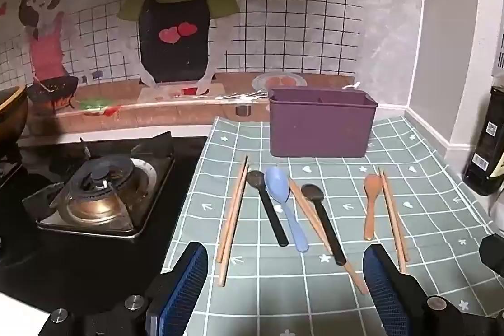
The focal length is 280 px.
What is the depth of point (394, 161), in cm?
50.2
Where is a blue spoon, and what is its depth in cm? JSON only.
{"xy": [277, 180], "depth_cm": 41.0}
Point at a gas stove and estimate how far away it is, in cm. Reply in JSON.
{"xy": [71, 225], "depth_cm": 30.3}
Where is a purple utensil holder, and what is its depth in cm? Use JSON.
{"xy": [311, 121], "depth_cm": 46.2}
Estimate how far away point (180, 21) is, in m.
0.490
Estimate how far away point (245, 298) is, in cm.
25.9
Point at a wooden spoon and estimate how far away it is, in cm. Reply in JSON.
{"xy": [372, 184], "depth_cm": 42.7}
